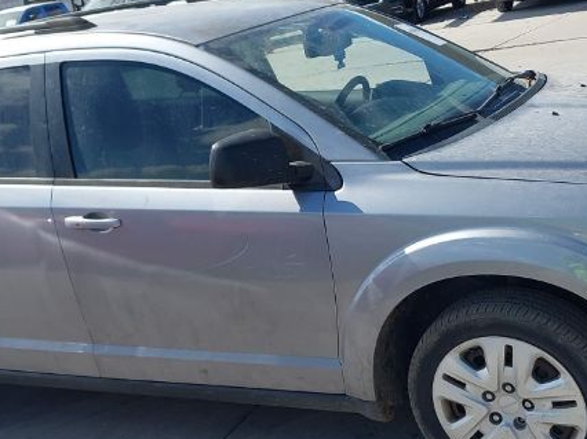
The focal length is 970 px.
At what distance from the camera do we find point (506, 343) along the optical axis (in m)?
3.13

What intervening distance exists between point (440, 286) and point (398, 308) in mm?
159

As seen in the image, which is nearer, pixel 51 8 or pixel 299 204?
pixel 299 204

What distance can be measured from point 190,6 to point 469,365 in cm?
219

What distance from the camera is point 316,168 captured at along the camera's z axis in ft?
11.1

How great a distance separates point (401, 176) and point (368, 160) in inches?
5.8

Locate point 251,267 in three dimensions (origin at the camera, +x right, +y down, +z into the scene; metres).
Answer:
(-0.15, 0.17, 3.49)

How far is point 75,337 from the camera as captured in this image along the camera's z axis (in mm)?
4009

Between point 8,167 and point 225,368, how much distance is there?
126cm

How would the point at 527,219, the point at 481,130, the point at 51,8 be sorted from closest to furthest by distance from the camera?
the point at 527,219
the point at 481,130
the point at 51,8

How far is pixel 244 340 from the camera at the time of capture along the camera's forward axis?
3622 millimetres

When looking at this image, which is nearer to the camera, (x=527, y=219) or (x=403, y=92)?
(x=527, y=219)

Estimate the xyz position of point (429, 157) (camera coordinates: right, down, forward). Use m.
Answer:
(0.47, -0.21, 3.35)

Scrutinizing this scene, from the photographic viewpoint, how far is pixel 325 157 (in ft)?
11.2

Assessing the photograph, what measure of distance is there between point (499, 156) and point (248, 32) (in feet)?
4.02

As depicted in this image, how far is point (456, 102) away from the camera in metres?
3.89

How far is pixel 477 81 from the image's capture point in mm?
4177

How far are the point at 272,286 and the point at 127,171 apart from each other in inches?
30.4

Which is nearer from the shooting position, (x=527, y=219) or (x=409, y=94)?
(x=527, y=219)

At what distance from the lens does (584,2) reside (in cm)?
1971

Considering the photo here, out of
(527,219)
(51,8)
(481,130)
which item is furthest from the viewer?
(51,8)

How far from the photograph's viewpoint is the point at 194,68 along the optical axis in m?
3.65

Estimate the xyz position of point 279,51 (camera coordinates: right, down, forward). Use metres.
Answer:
(-0.06, -0.67, 3.90)
